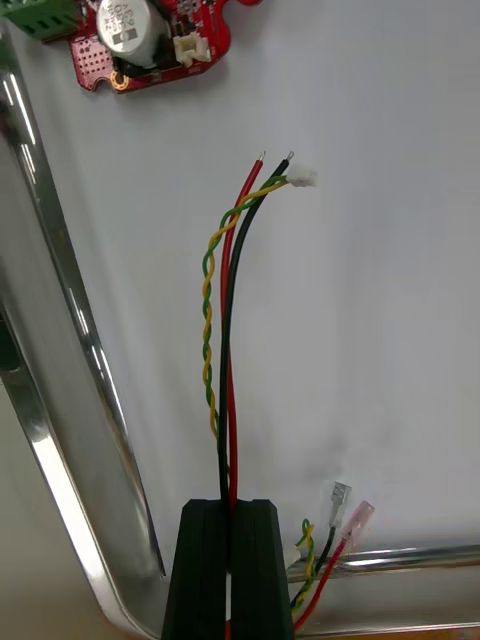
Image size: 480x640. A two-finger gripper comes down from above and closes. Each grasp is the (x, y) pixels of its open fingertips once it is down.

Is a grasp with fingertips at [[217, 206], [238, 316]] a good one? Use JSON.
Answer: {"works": false, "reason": "slips"}

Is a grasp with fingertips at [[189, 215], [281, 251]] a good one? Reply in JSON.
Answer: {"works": true}

